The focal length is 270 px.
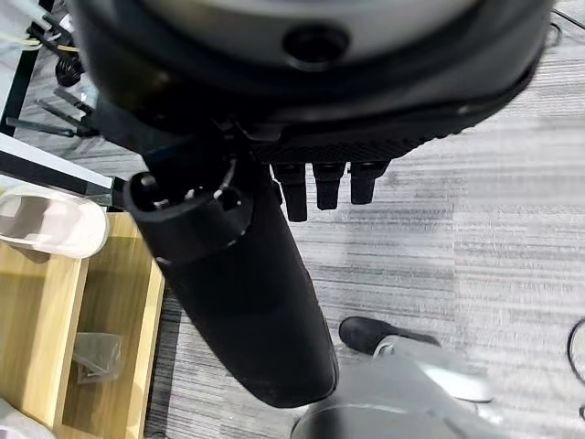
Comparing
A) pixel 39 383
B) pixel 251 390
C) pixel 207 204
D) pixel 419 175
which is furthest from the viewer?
pixel 419 175

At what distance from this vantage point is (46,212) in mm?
457

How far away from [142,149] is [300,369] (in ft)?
0.28

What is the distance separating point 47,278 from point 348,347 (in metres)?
0.56

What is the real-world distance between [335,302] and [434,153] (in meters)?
0.38

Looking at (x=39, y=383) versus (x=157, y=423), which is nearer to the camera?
(x=39, y=383)

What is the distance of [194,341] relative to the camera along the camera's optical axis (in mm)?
663

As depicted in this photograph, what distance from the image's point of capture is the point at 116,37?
0.04 meters

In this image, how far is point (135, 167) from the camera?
839mm

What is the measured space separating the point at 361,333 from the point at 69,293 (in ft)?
1.72

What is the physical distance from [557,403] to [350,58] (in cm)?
69.4

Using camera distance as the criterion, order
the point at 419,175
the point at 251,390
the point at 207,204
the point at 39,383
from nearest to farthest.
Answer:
the point at 207,204
the point at 251,390
the point at 39,383
the point at 419,175

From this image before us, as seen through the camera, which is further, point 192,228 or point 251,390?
point 251,390

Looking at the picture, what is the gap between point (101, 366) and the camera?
0.58m

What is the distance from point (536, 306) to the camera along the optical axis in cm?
49.9

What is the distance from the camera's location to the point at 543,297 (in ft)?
1.63

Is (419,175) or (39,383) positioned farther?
(419,175)

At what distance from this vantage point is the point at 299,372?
0.10 m

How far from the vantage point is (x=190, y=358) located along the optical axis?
65.7 cm

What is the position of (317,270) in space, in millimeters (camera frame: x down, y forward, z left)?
(96, 615, -56)

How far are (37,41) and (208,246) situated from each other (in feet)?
5.08

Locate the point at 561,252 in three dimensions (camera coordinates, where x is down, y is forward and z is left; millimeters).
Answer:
(48, 502, -489)

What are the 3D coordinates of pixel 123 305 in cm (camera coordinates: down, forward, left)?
(17.6, 61.8, 37.5)
